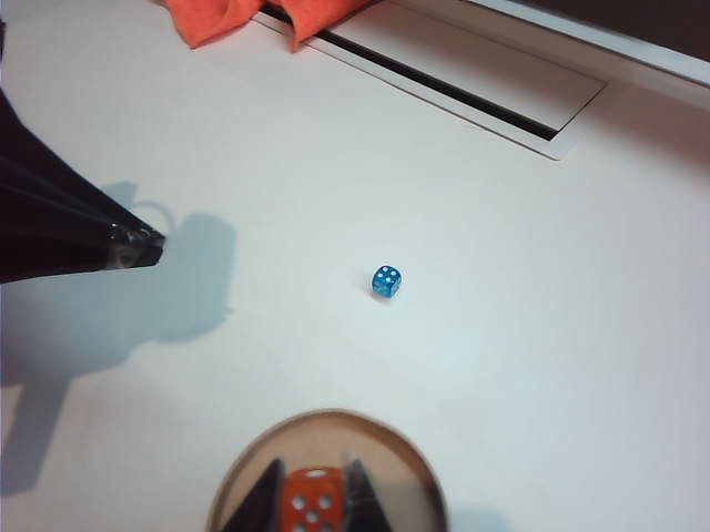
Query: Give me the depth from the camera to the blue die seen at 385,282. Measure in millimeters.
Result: 254mm
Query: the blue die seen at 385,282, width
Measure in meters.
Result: 0.014m
